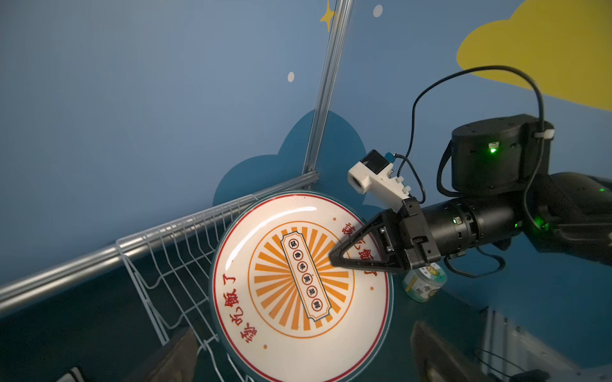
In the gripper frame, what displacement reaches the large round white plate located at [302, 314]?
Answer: 0.4cm to the right, 10.6cm down and 9.8cm forward
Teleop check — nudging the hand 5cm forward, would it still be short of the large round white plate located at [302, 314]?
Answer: yep
